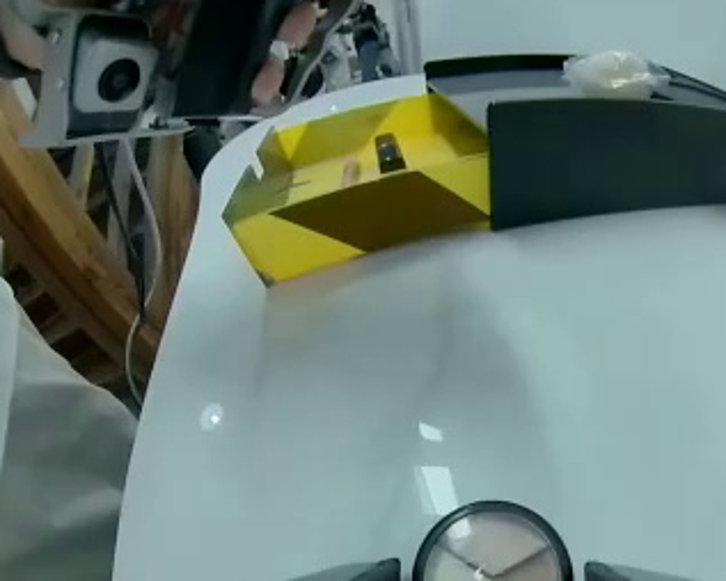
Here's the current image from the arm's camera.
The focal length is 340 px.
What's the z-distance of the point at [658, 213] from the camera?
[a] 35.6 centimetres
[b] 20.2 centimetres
[b]

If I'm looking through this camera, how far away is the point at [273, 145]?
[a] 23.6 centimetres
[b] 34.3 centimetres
[b]

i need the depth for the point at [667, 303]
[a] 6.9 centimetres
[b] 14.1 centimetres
[b]

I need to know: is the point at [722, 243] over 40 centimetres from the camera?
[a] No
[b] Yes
[a]

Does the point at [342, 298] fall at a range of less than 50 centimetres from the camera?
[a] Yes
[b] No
[a]

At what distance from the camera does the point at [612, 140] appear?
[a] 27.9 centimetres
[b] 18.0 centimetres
[b]

